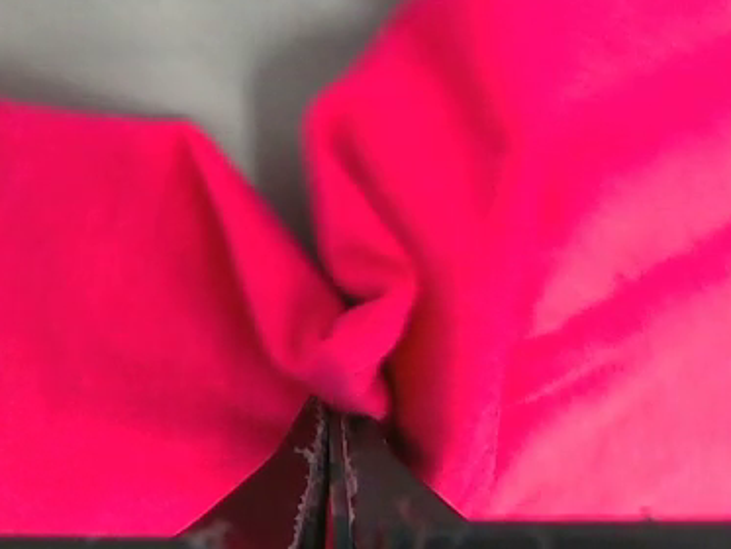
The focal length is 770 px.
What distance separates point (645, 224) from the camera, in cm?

13.9

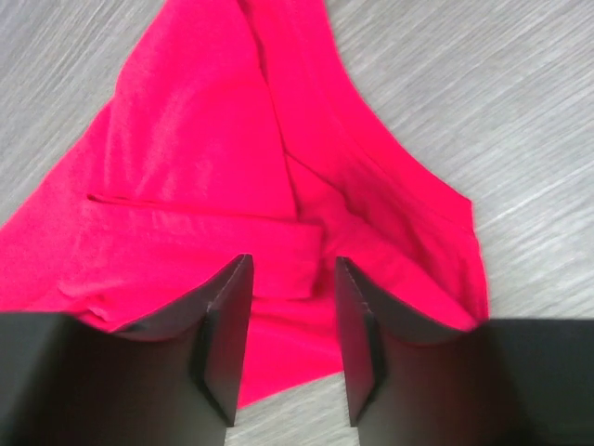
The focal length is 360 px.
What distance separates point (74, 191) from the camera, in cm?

25.8

